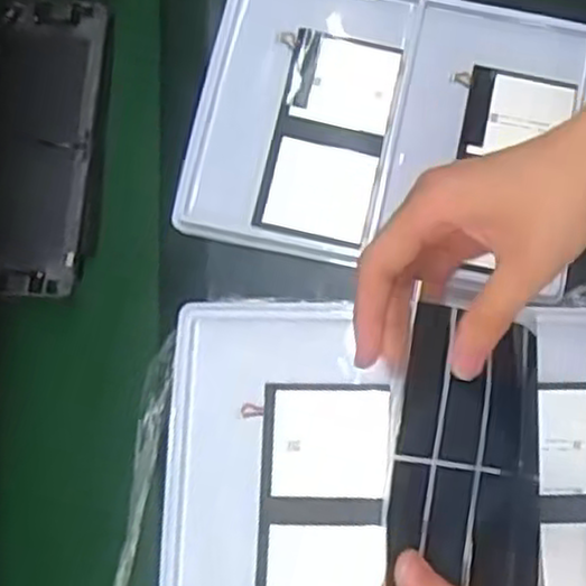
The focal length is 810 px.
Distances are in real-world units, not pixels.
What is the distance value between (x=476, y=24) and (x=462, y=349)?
1.356ft

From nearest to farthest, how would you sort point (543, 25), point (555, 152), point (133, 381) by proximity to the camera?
point (555, 152), point (543, 25), point (133, 381)

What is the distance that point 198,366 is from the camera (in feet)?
2.011

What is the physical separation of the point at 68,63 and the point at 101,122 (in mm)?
62

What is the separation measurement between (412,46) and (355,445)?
33.7cm

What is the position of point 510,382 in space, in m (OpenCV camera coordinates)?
(0.107, 0.044, 0.395)

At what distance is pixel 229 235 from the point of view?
0.683 metres

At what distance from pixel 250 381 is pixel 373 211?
18.0 cm

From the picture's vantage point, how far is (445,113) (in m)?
0.671

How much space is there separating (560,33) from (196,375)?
41.8cm

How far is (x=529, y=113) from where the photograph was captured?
664 millimetres

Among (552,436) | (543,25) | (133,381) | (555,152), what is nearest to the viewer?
(555,152)

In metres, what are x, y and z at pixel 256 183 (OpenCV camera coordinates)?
(-0.029, -0.093, 0.684)

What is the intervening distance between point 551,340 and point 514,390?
0.206m

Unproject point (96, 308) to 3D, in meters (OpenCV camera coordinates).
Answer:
(-0.173, 0.011, 0.779)

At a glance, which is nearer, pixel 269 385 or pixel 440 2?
pixel 269 385

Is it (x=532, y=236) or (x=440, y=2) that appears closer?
(x=532, y=236)

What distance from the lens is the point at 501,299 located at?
35.6cm

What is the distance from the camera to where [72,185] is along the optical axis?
714 mm

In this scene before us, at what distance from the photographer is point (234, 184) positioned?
2.226 feet

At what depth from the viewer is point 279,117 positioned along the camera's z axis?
0.681m

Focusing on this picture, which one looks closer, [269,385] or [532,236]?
[532,236]

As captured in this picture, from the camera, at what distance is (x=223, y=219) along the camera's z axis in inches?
26.59
